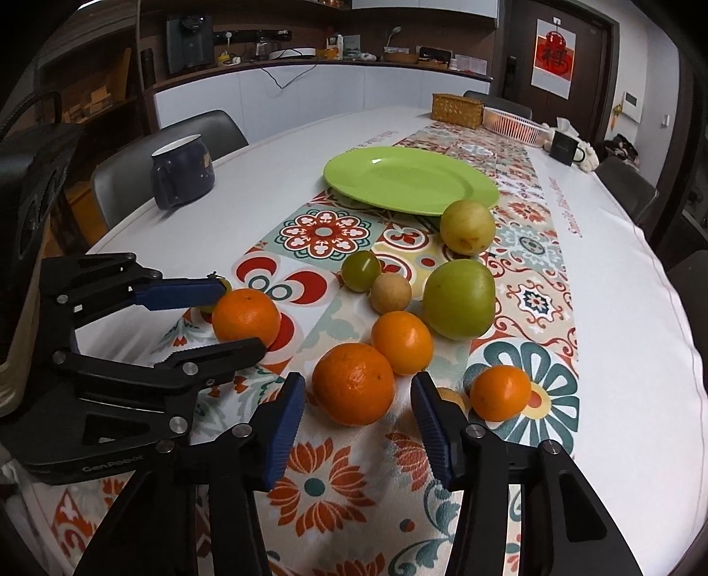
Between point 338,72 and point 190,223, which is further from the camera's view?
point 338,72

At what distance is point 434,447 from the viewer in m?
0.075

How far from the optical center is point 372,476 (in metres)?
0.116

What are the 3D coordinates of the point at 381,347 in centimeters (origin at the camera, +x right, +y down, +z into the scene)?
(1.2, 2.1, 13.7)

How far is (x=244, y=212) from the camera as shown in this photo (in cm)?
28.0

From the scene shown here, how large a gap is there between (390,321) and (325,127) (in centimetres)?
64.2

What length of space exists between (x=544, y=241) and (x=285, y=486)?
13.16 inches

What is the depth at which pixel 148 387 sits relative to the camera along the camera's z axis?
7.7cm

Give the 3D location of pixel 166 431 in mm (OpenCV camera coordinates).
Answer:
(-65, 43, 68)

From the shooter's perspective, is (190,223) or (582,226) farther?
(582,226)

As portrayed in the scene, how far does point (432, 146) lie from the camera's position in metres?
0.471

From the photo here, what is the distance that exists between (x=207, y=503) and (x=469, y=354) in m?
0.178

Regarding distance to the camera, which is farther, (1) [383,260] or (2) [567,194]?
(2) [567,194]

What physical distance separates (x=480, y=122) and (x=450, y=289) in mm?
927

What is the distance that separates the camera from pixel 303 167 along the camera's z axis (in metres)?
0.372

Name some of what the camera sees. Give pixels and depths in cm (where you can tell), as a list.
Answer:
- brown fruit (452, 399)
- yellow fruit (467, 226): 19.9 cm
- big green fruit (460, 299): 14.2 cm
- dark blue mug (182, 173): 27.3 cm
- green plate (412, 182): 32.0 cm

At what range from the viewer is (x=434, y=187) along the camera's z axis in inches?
12.29

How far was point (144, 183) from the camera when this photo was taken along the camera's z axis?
35.0 centimetres
